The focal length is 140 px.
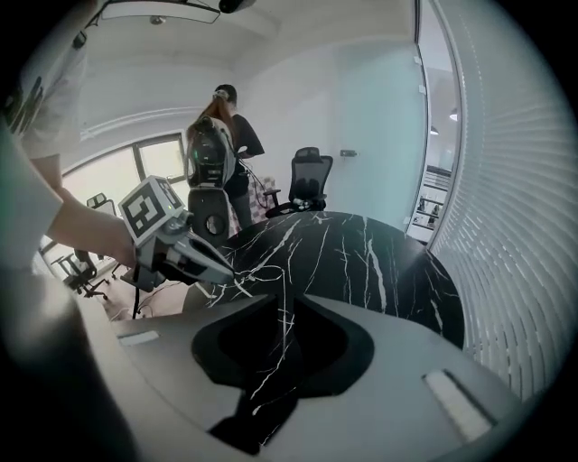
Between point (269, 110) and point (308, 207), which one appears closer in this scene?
point (308, 207)

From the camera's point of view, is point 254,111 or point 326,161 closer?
point 326,161

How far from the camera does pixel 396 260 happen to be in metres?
0.35

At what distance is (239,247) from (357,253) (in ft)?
1.35

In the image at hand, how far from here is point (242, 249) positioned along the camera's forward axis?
0.48 meters

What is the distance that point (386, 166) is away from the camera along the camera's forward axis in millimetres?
1216

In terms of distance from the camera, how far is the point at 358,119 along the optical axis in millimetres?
1162

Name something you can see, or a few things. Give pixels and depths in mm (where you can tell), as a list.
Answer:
- black office chair (309, 176): 1534 mm
- person (246, 135)

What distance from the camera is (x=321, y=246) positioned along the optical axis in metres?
0.46

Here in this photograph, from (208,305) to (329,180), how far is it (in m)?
1.81

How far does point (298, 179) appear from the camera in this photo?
1.62m

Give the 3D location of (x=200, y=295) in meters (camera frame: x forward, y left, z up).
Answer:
(0.310, 0.239, -0.183)

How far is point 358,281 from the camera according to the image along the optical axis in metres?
0.31

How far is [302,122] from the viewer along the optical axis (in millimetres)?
1548

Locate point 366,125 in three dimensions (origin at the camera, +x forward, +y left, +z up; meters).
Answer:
(1.148, -0.837, 1.114)

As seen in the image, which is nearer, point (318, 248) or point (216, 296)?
point (216, 296)

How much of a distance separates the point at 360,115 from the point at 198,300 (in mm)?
1935

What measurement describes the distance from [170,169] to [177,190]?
0.48 meters
